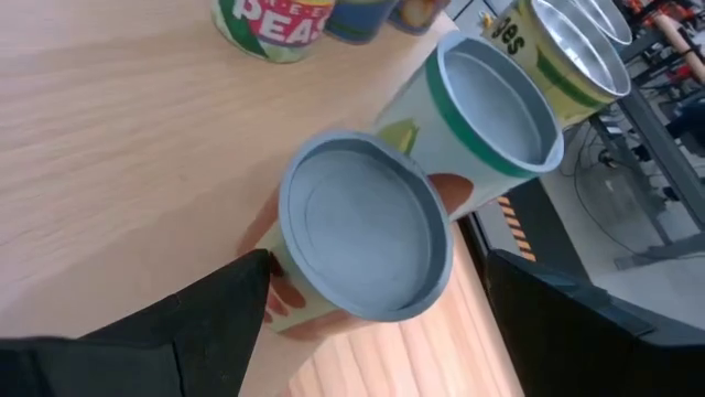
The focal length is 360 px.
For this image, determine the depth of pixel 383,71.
approx. 262 millimetres

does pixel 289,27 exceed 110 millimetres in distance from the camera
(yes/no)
yes

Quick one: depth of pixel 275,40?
approx. 191 millimetres

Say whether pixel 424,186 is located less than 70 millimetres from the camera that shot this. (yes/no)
no

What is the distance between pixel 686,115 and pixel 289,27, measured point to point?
approx. 2865 millimetres

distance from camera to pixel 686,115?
approx. 2129 millimetres

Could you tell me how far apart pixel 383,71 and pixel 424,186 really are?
approx. 160 millimetres

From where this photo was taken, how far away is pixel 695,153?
approx. 2150 millimetres

